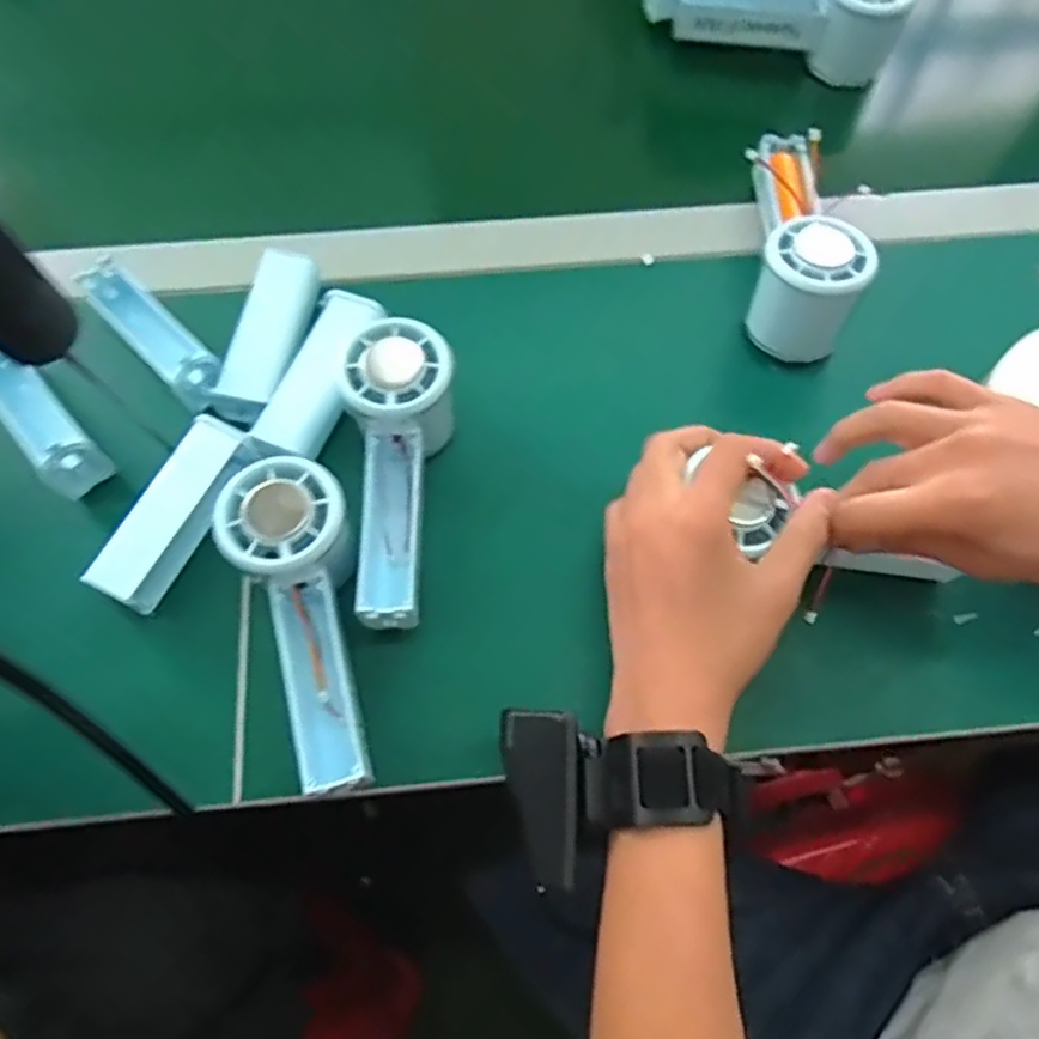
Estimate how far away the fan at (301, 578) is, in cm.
35.4
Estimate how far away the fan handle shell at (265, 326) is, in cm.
44.2
